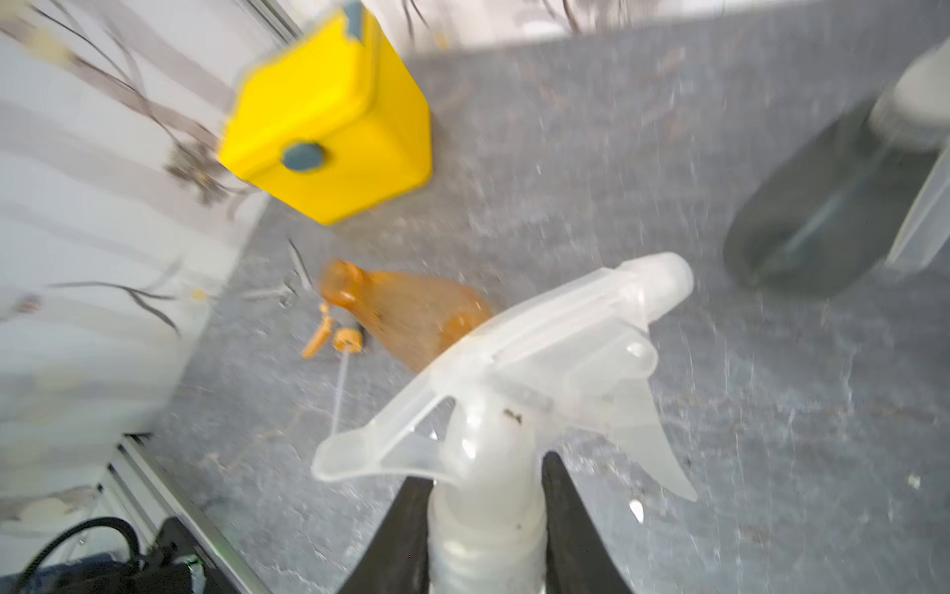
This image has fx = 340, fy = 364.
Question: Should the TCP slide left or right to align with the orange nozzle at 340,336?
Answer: Left

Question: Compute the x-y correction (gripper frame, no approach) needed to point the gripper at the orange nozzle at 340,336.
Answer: Left: 17.2 centimeters; down: 13.8 centimeters

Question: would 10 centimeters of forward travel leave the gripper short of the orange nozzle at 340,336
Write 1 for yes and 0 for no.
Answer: 1

